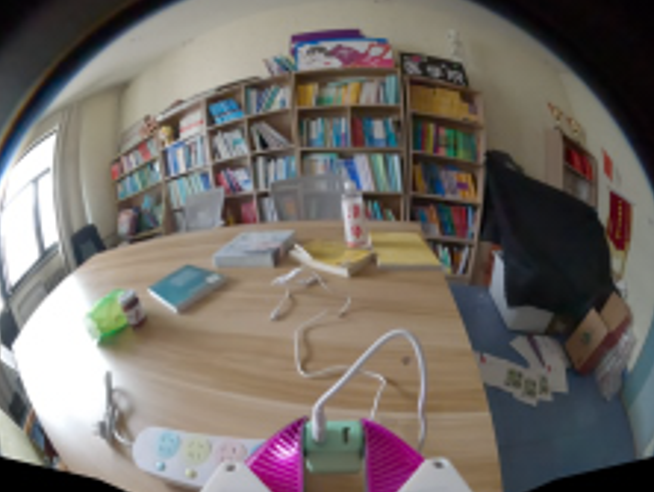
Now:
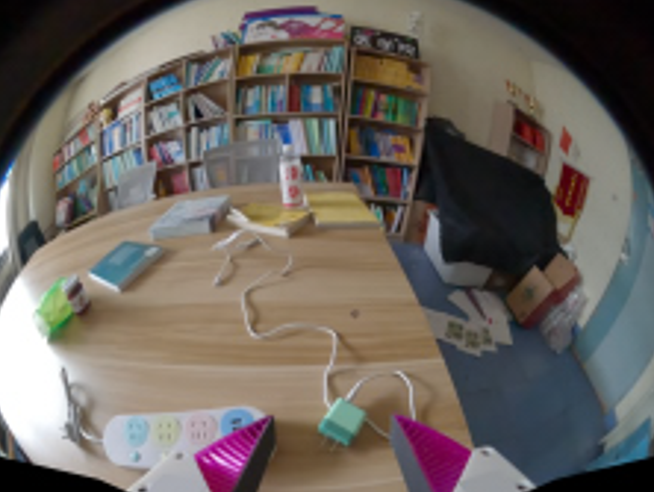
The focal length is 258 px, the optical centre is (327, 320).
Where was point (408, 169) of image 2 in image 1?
[472, 208]
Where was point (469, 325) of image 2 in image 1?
[528, 373]
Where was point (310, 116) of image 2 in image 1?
[375, 151]
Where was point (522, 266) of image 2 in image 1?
[581, 309]
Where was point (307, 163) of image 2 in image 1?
[375, 201]
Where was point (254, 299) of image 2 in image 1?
[310, 337]
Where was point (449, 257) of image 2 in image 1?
[512, 301]
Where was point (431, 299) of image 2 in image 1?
[494, 345]
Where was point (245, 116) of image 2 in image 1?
[311, 149]
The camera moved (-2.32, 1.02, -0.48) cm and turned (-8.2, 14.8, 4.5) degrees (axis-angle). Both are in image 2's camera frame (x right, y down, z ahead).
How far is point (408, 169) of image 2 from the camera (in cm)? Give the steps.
In image 1: (472, 208)
Lens distortion: too large to triangulate
Depth ~ 180.0 cm
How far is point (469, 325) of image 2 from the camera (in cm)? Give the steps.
In image 1: (528, 373)
Lens distortion: too large to triangulate
Depth ~ 149.1 cm
